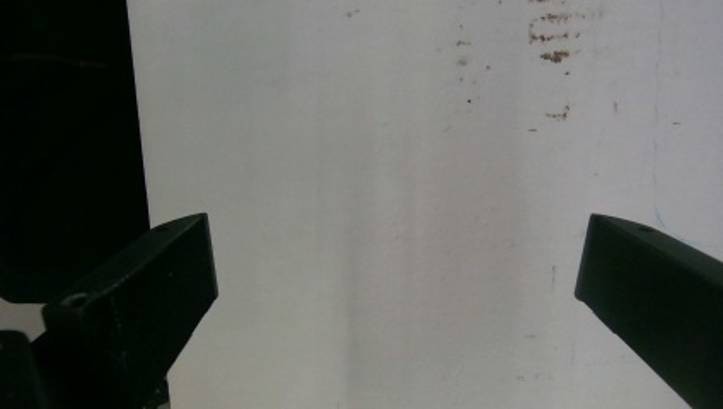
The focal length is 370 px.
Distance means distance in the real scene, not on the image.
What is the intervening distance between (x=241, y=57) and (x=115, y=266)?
169mm

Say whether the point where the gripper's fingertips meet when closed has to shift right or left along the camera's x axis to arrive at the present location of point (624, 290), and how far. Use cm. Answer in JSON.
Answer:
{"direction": "right", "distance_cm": 5.0}

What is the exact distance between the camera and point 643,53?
214 millimetres

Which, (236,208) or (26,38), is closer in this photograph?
(236,208)

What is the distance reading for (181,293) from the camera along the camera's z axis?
77mm

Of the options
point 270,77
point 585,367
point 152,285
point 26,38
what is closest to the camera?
point 152,285

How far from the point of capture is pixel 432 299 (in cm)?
22.4

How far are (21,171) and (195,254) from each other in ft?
1.00

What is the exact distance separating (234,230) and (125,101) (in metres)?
0.17

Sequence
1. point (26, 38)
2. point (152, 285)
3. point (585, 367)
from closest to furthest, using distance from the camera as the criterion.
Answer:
1. point (152, 285)
2. point (585, 367)
3. point (26, 38)

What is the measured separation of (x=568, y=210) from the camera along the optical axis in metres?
0.22

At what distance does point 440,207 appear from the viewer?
0.22m

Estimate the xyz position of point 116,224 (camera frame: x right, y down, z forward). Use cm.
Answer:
(-19.4, 1.6, 29.3)

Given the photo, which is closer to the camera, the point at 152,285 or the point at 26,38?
the point at 152,285

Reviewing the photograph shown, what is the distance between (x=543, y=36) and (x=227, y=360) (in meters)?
0.27

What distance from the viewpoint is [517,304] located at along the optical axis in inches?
8.91

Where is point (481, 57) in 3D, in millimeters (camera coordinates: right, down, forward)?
(69, -84, 211)

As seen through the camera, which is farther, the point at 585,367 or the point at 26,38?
the point at 26,38

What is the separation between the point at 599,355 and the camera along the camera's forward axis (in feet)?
0.76

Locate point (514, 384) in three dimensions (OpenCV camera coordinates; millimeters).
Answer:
(96, 113, 232)

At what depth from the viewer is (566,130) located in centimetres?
21.7

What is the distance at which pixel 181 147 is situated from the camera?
0.21 meters

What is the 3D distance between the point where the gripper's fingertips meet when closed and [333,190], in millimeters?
107

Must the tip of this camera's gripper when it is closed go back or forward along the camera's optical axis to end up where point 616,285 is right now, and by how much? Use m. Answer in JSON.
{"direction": "back", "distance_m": 0.027}

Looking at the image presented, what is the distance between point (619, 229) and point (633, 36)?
0.19 metres

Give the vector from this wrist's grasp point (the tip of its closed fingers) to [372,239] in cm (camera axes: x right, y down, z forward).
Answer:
(-0.2, 1.4, 10.7)

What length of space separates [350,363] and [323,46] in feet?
0.61
